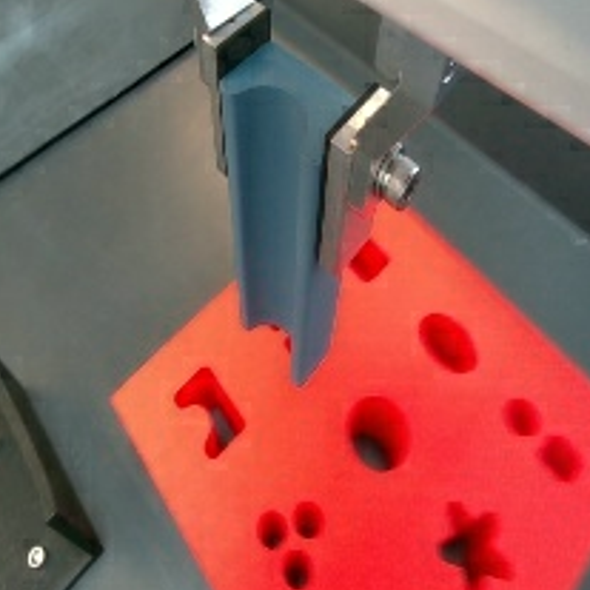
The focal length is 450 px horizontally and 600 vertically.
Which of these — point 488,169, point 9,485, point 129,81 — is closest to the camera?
point 9,485

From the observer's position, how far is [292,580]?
24.9 cm

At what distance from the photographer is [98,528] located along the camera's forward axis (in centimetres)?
28.4

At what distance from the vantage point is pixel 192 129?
443 mm

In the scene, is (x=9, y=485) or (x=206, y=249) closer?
(x=9, y=485)

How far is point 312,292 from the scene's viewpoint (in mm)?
149

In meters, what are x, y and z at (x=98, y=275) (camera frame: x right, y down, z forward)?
(-0.167, -0.013, 0.368)

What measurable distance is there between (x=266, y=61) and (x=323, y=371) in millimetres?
175

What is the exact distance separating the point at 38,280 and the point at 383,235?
0.285m

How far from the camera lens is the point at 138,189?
409 millimetres

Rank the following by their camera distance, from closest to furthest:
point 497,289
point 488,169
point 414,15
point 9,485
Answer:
point 414,15, point 9,485, point 497,289, point 488,169

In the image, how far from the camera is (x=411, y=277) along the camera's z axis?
311 mm

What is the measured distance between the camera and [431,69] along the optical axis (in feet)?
0.310

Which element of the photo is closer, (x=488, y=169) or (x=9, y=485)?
(x=9, y=485)

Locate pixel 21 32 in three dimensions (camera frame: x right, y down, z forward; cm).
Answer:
(-26.6, -19.2, 41.0)

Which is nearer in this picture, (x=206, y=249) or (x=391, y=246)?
(x=391, y=246)

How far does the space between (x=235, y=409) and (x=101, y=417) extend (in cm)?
11.4

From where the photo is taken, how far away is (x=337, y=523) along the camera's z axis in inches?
9.56

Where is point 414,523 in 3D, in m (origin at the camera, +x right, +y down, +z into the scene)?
(0.064, 0.092, 0.244)

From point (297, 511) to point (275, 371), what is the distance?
0.064 meters

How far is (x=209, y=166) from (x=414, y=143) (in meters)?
0.201

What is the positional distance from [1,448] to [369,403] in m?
0.253

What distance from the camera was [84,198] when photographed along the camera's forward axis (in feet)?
1.323
